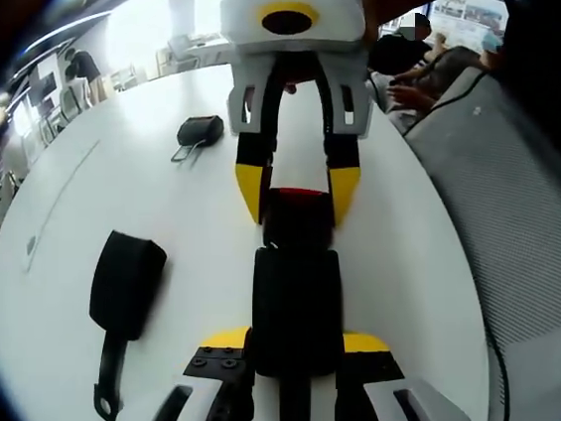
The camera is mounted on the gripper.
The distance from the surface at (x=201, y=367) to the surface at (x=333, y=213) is 13.0 cm.
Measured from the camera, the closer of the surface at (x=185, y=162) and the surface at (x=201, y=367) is the surface at (x=201, y=367).
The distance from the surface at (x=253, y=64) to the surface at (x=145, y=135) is 24.1 cm.
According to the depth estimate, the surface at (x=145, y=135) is 26.5 cm from the camera.
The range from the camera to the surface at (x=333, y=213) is 15.3 cm.
